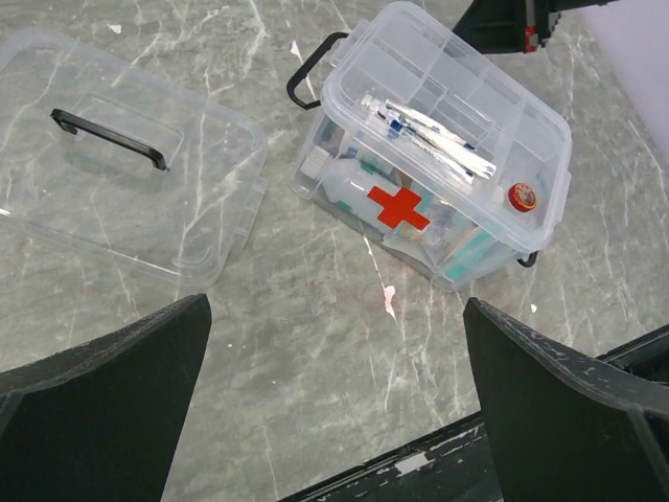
The 3D distance between the dark lid handle at (109, 138) and pixel (358, 59) comes to 19 cm.
The front-to-back separation from pixel (16, 421) back to pixel (647, 154) is 63 cm.
Pixel (358, 59) sits 35 cm from the camera.
In the real scene, pixel (647, 154) and pixel (16, 421) are separated by 86 cm, point to point.
